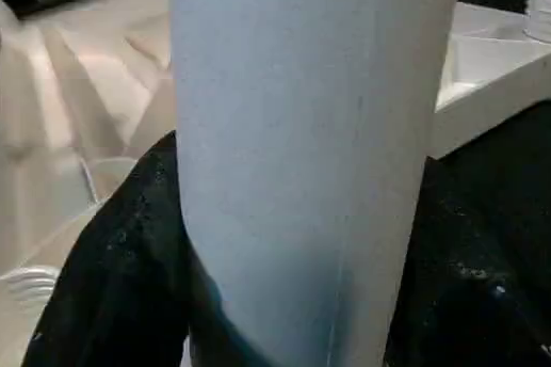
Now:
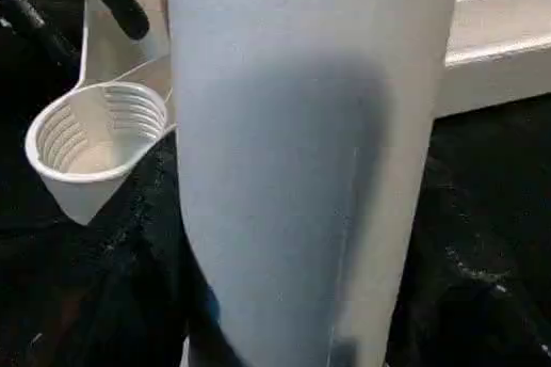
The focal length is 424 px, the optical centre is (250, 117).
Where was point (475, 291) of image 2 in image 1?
on the gripper
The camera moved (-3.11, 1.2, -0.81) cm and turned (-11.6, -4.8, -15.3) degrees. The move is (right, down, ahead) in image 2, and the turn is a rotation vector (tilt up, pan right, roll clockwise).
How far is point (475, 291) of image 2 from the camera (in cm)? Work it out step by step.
Same point in image 1: it moves with the camera, so can't triangulate
Estimated depth ≈ 6.3 cm
